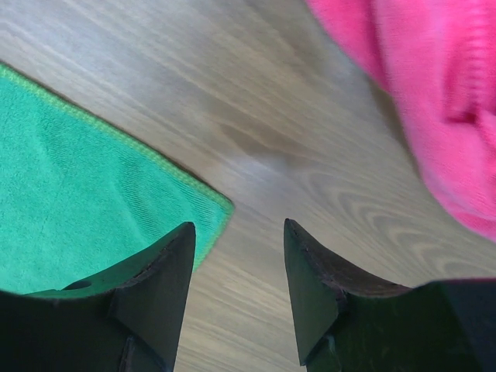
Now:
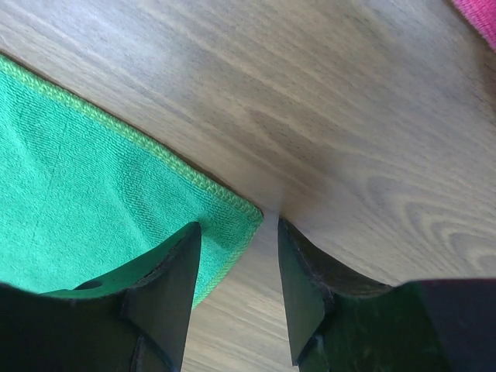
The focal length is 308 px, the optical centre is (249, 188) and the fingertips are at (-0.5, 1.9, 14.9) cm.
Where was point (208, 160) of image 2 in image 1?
[190, 162]
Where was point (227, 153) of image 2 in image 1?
[205, 156]
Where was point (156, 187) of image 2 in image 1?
[150, 184]
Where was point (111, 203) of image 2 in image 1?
[112, 198]
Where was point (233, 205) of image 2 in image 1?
[210, 198]
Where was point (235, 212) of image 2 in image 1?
[212, 203]
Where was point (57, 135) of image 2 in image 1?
[73, 143]
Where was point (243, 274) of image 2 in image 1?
[219, 257]
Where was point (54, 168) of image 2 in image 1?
[67, 170]
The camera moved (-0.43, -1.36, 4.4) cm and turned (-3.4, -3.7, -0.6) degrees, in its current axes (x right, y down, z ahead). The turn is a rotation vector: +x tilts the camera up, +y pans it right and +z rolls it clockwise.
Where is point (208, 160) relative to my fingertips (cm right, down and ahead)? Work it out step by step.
In image 1: (190, 162)
Lens distortion: small
Without the rotation = (190, 162) rotated by (3.4, 3.7, 0.6) degrees = (210, 143)
Disparity in y = 143 − 160 = -17 px
Pixels from centre = 143 − 188 = -45 px
Depth = (focal length × move down − pixels from centre × move ahead) / disparity = (308 × (-1.36) − (-45) × 4.4) / (-17) = (-418.88 − (-198)) / (-17) = -220.88 / (-17) = 13.0 cm
Right of the camera = (x − centre x) × depth / focal length = (208 − 249) × 13.0 / 308 = -1.7 cm
Down from the camera = (y − centre y) × depth / focal length = (160 − 188) × 13.0 / 308 = -1.2 cm
Offset = (right, down, depth) − fingertips = (-1.7, -1.2, 13.0) − (-0.5, 1.9, 14.9) = (-1.2, -3.1, -1.9) cm
Would the fingertips close on that exact spot? no
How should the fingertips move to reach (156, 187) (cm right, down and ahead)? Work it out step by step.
In image 1: (150, 184)
Lens distortion: small
Without the rotation = (150, 184) rotated by (3.4, 3.7, 0.6) degrees = (171, 165)
Disparity in y = 165 − 187 = -22 px
Pixels from centre = 165 − 188 = -23 px
Depth = (focal length × move down − pixels from centre × move ahead) / disparity = (308 × (-1.36) − (-23) × 4.4) / (-22) = (-418.88 − (-101.2)) / (-22) = -317.68 / (-22) = 14.4 cm
Right of the camera = (x − centre x) × depth / focal length = (156 − 249) × 14.4 / 308 = -4.3 cm
Down from the camera = (y − centre y) × depth / focal length = (187 − 188) × 14.4 / 308 = 0.0 cm
Offset = (right, down, depth) − fingertips = (-4.3, 0.0, 14.4) − (-0.5, 1.9, 14.9) = (-3.8, -1.9, -0.5) cm
Would the fingertips close on that exact spot? maybe
